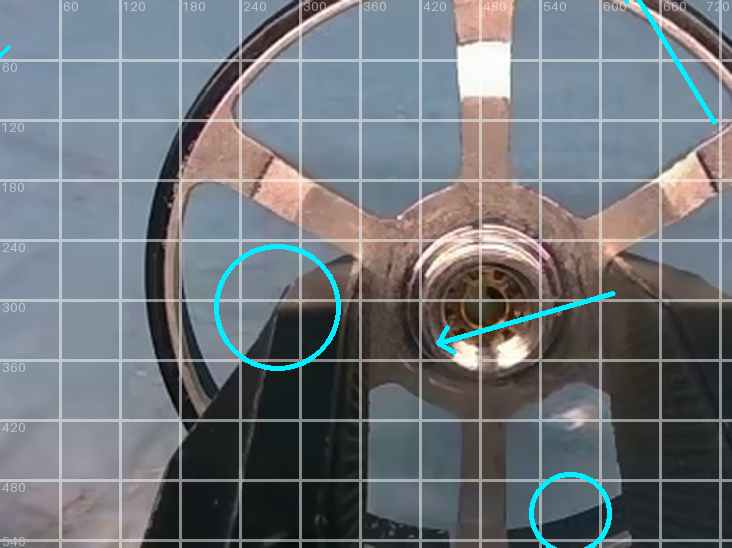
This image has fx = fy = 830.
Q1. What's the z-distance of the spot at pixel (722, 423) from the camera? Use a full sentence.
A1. The range from the camera to the spot at pixel (722, 423) is 0.067 m.

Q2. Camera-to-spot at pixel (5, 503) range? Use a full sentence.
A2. The spot at pixel (5, 503) appears at a camera distance of 0.176 m.

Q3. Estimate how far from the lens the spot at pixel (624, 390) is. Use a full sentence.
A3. From where the picture was taken, the spot at pixel (624, 390) is about 0.087 m away.

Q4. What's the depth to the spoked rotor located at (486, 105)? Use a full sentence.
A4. Looking through the camera, the spoked rotor located at (486, 105) is about 0.093 m away.

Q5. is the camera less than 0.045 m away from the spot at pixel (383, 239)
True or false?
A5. false

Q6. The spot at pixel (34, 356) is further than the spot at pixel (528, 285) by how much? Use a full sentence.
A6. The camera's distance to the spot at pixel (34, 356) is greater than its distance to the spot at pixel (528, 285) by 0.090 m.

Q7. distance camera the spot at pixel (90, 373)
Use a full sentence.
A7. The spot at pixel (90, 373) sits 0.185 m from the camera.

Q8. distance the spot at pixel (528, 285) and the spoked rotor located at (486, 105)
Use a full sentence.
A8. The direct distance between the spot at pixel (528, 285) and the spoked rotor located at (486, 105) works out to 0.022 m.

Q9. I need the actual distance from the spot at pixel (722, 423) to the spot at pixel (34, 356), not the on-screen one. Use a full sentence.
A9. The distance of the spot at pixel (722, 423) from the spot at pixel (34, 356) is about 0.158 m.

